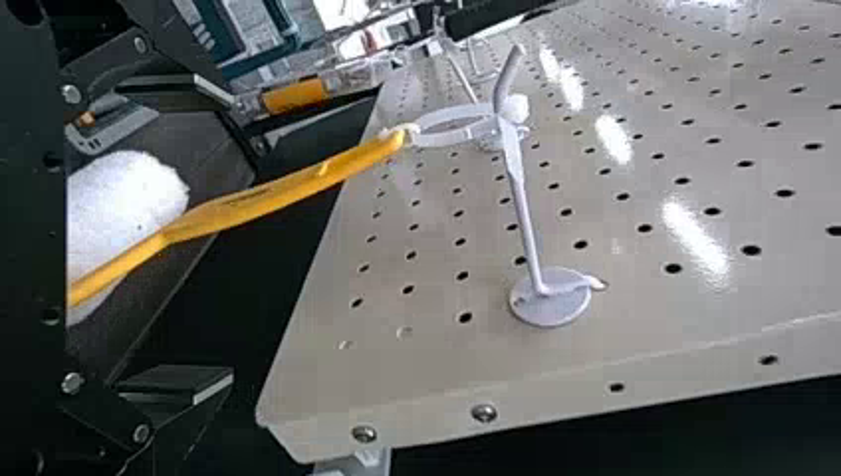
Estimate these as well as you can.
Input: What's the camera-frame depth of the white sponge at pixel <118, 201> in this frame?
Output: 17.2 cm
